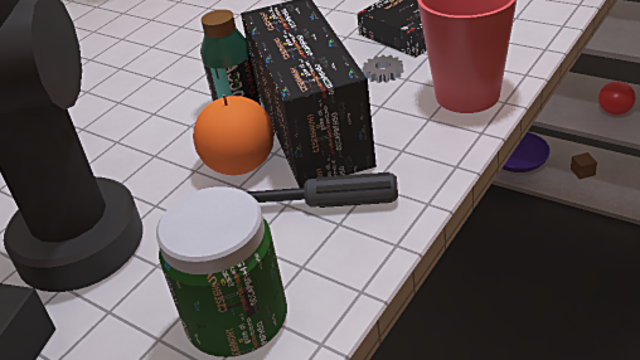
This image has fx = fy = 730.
Question: What margin of depth does the gear located at (383, 74) have over the box located at (310, 91)? Tell me briefly.
Answer: The gap is 158 millimeters.

Question: Depth to the jar located at (222, 271), please. Tell me briefly.
Answer: 444 millimeters.

Question: does the camera sit more than 300 millimeters from point (72, 150)
Answer: yep

Question: Checking: how far is point (71, 134) from my camera right now? Tell me briefly.
Answer: Approximately 520 millimeters.

Question: quick q: point (323, 20) farther from cam than point (379, 309)?
Answer: yep

Question: How far from the camera would you say point (410, 341) is? Tell me briefly.
Answer: Somewhere near 1580 millimeters.

Question: Please tell me the depth of point (581, 324) as seen from the camera. Tell me briefly.
Answer: 1561 millimeters or so.

